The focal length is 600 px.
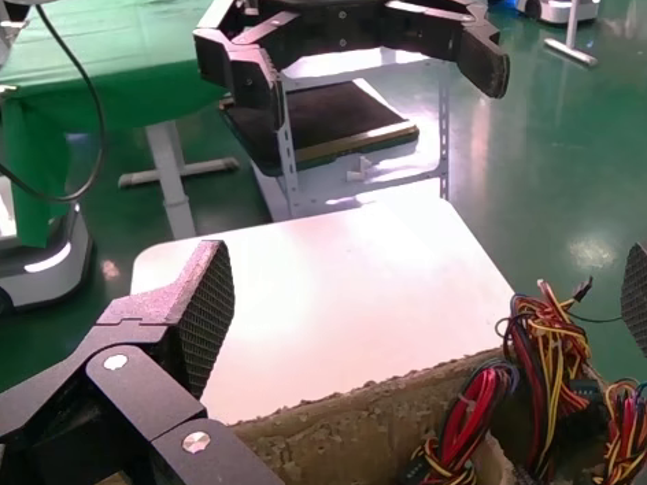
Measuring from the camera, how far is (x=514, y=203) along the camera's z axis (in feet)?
8.135

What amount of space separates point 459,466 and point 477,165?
248.9cm

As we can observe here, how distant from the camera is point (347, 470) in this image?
1.455ft

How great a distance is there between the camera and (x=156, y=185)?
2.732 metres

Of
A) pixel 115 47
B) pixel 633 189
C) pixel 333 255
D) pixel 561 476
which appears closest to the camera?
pixel 561 476

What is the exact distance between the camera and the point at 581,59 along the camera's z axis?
3.796m

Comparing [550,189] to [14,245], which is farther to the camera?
[550,189]

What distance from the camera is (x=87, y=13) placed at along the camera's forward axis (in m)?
1.801

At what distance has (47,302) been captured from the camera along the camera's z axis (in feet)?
6.813

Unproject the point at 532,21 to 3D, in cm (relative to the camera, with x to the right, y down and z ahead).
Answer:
(169.2, -179.4, 462.4)

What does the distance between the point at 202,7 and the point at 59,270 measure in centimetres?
93.1

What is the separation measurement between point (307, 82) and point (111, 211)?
51.19 inches

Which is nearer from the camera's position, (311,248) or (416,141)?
(311,248)

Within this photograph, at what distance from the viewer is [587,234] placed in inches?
88.78

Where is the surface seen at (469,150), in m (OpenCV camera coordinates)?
(0.731, -0.462, 2.915)

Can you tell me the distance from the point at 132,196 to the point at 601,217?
78.37 inches

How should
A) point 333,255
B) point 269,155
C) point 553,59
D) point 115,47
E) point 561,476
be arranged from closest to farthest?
point 561,476 < point 333,255 < point 115,47 < point 269,155 < point 553,59

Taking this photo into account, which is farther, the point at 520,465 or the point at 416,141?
the point at 416,141

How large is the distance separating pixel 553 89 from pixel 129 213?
8.140 ft

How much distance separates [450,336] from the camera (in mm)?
839

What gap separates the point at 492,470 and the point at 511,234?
200.9cm

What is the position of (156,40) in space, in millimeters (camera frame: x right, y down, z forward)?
(-410, -504, 1518)

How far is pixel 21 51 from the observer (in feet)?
4.928
